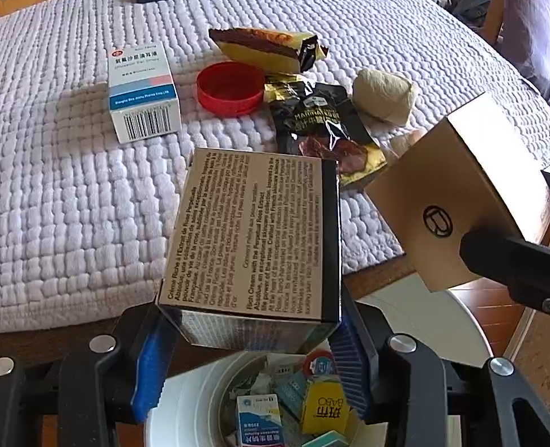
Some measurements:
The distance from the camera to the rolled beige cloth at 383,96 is 8in.
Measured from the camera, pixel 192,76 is 9in away.
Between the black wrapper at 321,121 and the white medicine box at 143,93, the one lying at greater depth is the black wrapper.
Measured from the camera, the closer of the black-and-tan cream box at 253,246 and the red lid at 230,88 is the black-and-tan cream box.
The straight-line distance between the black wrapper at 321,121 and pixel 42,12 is 14in.
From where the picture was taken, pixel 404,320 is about 12in away.
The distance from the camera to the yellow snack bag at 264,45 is 8in.
